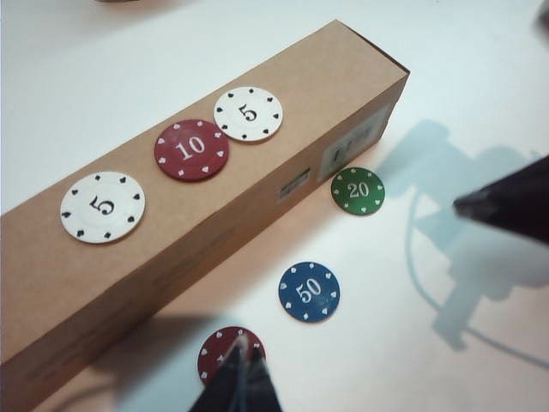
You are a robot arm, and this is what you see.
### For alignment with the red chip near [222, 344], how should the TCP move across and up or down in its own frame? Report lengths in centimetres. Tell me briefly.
You'd move 2.6 cm left and 9.9 cm down.

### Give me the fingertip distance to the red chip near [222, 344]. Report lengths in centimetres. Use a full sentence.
The red chip near [222, 344] lies roughly 13.9 cm from the fingertips.

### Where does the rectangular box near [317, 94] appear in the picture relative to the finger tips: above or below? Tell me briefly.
The rectangular box near [317, 94] appears above the finger tips in the picture.

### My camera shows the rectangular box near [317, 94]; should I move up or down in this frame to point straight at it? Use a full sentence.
For the jaws to point directly at the rectangular box near [317, 94], the camera frame direction is up.

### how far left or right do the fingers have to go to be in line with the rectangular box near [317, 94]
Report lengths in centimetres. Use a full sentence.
The sideways correction needed to align the end effector with the rectangular box near [317, 94] is 2.9 cm right.

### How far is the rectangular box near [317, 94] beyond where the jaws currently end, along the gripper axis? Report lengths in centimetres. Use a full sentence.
The approach-axis offset between the TCP and the rectangular box near [317, 94] is 16.8 cm.

